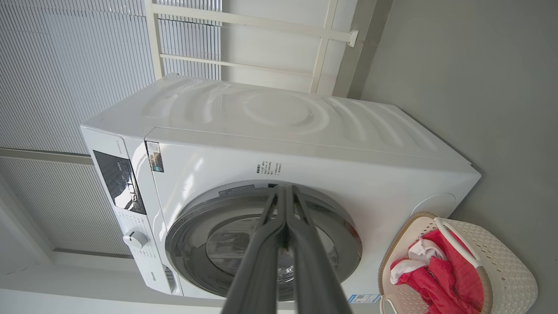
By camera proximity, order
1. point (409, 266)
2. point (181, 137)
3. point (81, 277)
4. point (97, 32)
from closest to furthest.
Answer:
point (181, 137) → point (409, 266) → point (97, 32) → point (81, 277)

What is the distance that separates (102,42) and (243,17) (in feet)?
2.568

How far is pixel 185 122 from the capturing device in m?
0.472

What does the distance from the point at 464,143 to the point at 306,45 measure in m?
0.896

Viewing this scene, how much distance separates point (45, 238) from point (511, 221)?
3101 mm

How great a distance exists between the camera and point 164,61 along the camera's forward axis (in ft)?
3.803

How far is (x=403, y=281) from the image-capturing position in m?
0.540

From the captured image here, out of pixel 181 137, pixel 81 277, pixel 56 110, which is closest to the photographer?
pixel 181 137

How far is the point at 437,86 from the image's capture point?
24.43 inches

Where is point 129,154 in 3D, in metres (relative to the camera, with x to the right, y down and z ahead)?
(-0.294, -0.004, 0.420)

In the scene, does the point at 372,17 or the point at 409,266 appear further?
the point at 372,17

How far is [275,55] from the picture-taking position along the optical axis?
1.165m

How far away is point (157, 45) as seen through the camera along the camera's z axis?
1.047 meters

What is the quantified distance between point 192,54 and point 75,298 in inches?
86.52

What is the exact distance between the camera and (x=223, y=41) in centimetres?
112.8

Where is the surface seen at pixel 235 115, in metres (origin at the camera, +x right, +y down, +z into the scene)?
(-0.107, -0.103, 0.536)

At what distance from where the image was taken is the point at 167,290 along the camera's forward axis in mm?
683

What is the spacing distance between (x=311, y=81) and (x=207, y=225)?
1004mm

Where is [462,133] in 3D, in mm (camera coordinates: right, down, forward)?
(456, -59, 525)

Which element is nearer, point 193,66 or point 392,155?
point 392,155

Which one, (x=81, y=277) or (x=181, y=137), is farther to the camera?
(x=81, y=277)

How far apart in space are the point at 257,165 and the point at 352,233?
264 mm

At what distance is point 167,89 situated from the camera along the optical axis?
638 millimetres
